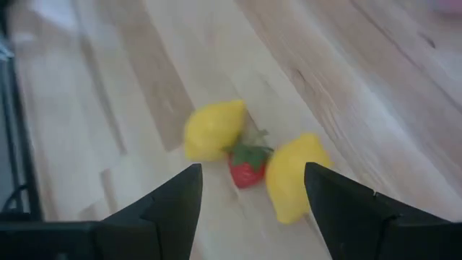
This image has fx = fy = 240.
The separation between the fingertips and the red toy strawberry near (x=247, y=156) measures 6.2 centimetres.
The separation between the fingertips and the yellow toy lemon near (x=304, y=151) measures 5.5 centimetres.
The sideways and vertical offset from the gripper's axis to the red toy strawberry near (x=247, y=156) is 0.1 centimetres to the right and 2.1 centimetres down.
